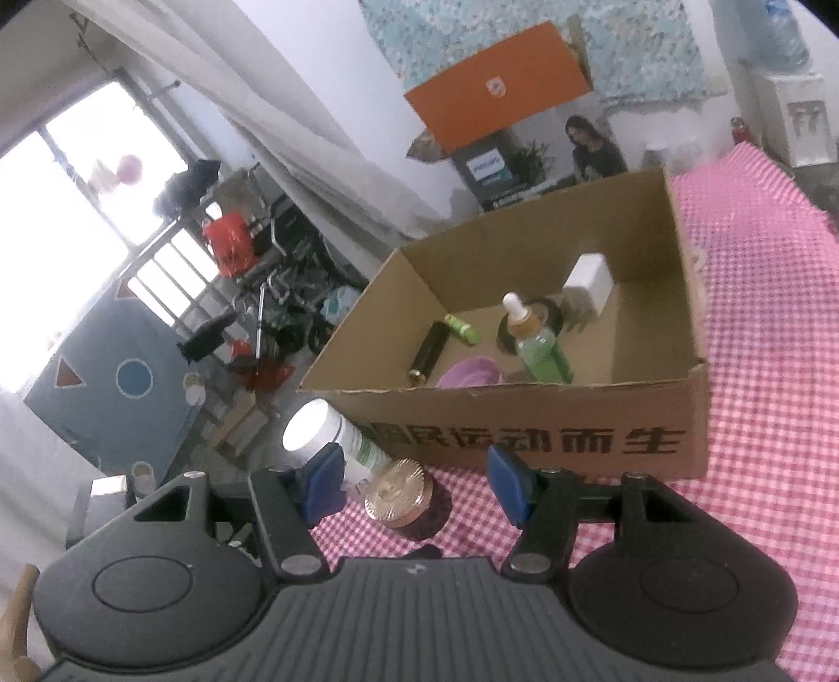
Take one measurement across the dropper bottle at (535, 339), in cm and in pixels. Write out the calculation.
Real size ≈ 3.1 cm
Endpoints: (516, 349), (553, 331)
Size in pixels = √((553 − 516)² + (349 − 331)²) = 41 px
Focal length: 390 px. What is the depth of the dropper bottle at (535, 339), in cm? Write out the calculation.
Distance = focal length × real size ÷ size in pixels = 390 × 3.1 ÷ 41 = 29.5 cm
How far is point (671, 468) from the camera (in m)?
0.193
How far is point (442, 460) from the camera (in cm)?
31.9
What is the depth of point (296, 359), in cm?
199.8
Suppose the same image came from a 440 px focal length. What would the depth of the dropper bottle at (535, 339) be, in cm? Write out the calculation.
Distance = focal length × real size ÷ size in pixels = 440 × 3.1 ÷ 41 = 33.3 cm
